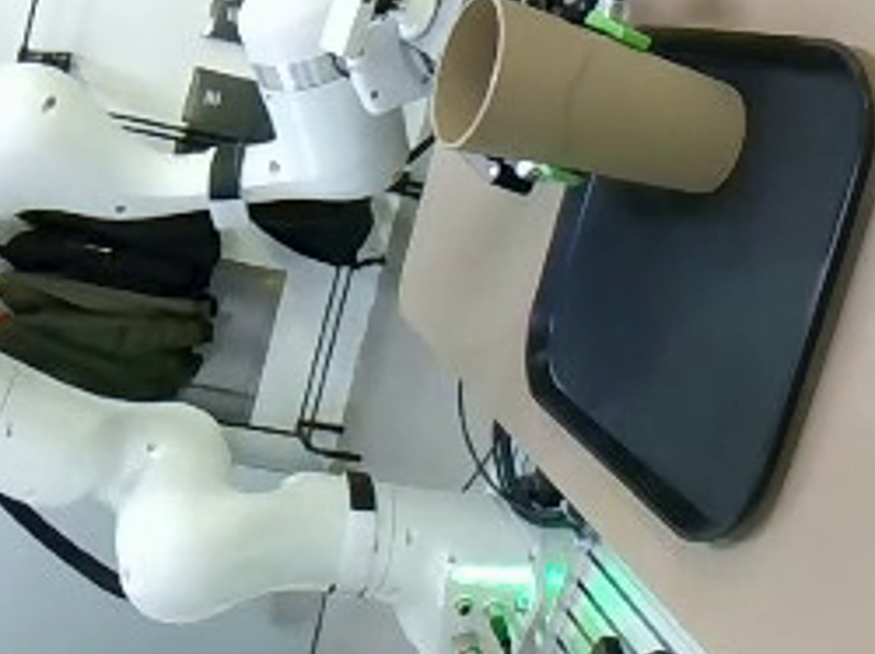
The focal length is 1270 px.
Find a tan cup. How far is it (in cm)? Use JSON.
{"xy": [530, 89], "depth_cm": 62.9}
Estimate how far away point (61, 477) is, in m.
1.04
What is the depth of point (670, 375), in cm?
71.9
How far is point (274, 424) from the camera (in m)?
4.76
